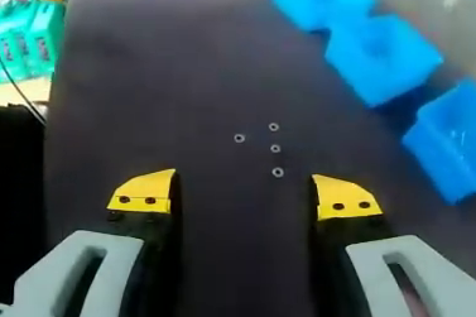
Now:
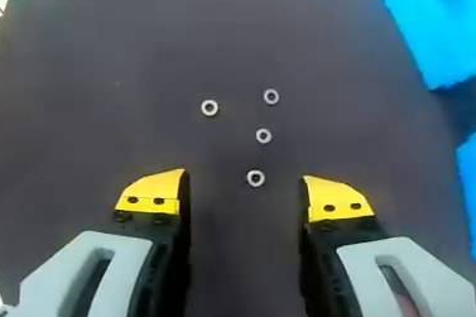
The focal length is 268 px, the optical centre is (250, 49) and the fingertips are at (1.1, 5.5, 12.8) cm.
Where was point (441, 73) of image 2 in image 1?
[376, 95]
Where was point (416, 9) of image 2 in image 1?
[350, 60]
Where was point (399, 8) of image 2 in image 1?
[340, 63]
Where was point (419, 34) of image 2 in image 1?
[356, 75]
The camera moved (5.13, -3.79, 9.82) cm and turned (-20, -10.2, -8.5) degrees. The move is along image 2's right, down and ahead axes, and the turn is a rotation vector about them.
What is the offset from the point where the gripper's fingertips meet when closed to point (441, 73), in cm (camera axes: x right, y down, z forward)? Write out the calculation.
Match in image 1: (376, 95)
Lens distortion: too large to triangulate
Depth: about 16.9 cm
Right of the camera: about 14.8 cm
Down from the camera: about 1.9 cm
From the fingertips = (right, down, depth) - fingertips = (14.8, 1.9, 16.9) - (1.1, 5.5, 12.8) = (13.7, -3.6, 4.1) cm
Between the fingers? no
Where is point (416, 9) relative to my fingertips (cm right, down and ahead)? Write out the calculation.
Match in image 1: (350, 60)
Lens distortion: too large to triangulate
Depth: about 18.8 cm
Right of the camera: about 13.6 cm
Down from the camera: about -3.3 cm
From the fingertips = (right, down, depth) - fingertips = (13.6, -3.3, 18.8) - (1.1, 5.5, 12.8) = (12.5, -8.8, 6.0) cm
Between the fingers? no
